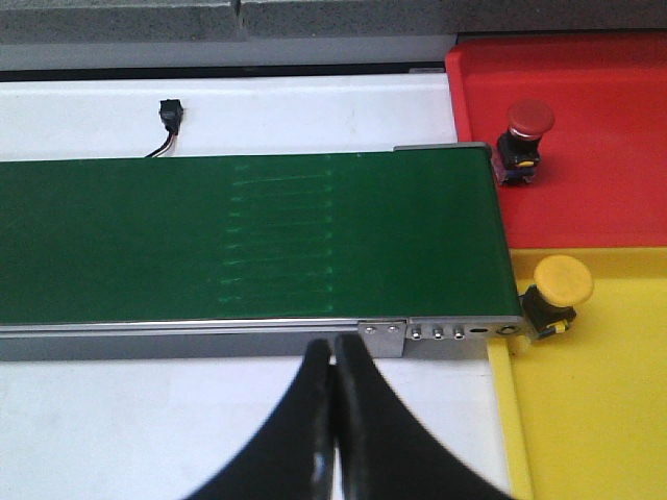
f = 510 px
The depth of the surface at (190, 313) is 35.4 centimetres.
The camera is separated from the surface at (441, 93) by 55.5 centimetres.
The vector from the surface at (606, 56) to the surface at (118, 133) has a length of 51.6 centimetres.
